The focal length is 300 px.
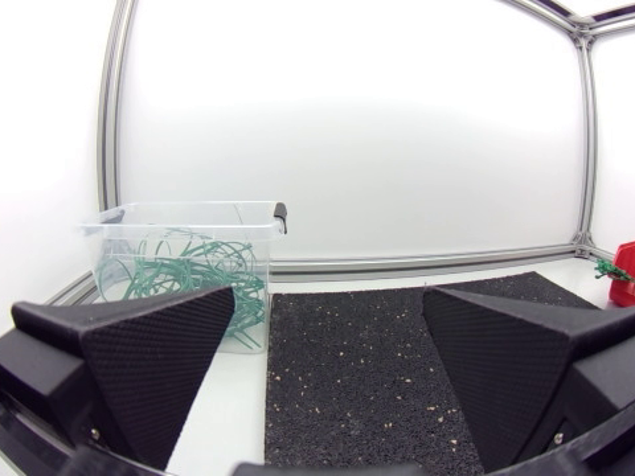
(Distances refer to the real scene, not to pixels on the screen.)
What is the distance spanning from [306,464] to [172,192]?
1.839 ft

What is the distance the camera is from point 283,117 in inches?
22.18

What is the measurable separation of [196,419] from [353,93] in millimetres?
610

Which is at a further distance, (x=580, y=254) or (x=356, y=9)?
(x=580, y=254)

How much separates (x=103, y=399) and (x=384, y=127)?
0.64 m

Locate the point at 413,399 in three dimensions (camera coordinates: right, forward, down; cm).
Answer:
(9.8, 27.0, 17.1)

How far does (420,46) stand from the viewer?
543 millimetres

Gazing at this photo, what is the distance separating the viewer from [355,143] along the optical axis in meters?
0.59

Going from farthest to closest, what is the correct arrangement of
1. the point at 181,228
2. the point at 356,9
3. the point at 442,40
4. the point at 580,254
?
the point at 580,254 → the point at 442,40 → the point at 356,9 → the point at 181,228

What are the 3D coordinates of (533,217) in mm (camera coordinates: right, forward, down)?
(614, 693, -47)

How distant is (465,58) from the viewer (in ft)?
1.83

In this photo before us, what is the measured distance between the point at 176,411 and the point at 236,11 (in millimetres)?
683

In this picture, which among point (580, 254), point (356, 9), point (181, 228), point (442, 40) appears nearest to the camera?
point (181, 228)

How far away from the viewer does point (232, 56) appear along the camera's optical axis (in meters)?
0.52

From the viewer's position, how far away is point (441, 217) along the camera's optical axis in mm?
659

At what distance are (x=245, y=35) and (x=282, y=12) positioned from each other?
93 millimetres

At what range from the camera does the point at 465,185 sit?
64.4 cm

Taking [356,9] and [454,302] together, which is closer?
[454,302]

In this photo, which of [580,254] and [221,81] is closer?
[221,81]

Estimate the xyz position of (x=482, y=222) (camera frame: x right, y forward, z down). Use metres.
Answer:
(0.414, 0.676, -0.033)

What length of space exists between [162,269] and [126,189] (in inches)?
14.73

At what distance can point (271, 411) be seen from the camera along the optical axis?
258 mm

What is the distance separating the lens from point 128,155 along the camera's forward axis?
1.788 feet
